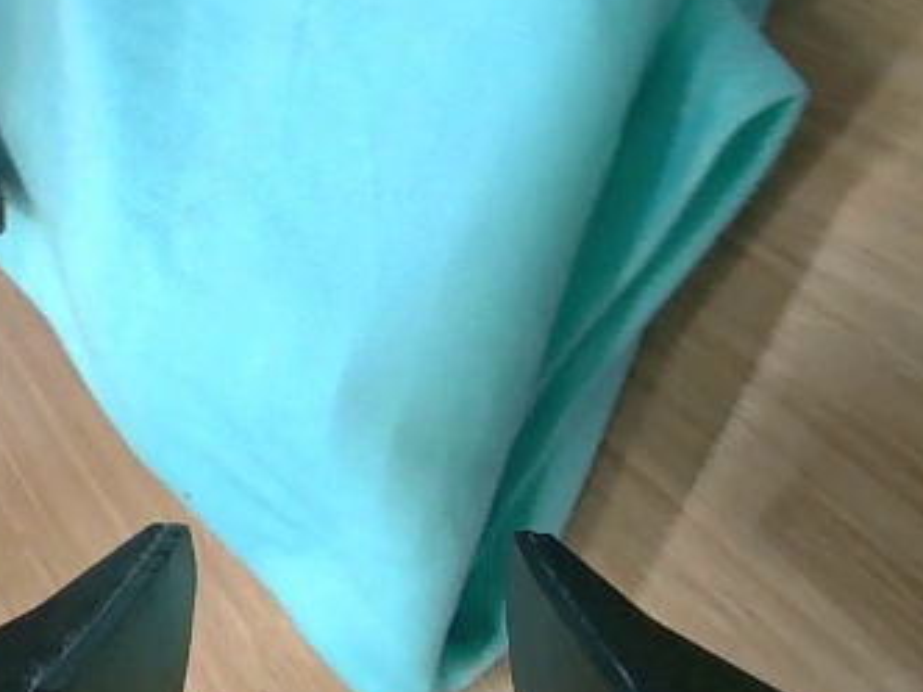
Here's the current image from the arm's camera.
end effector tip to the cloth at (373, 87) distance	6.6 cm
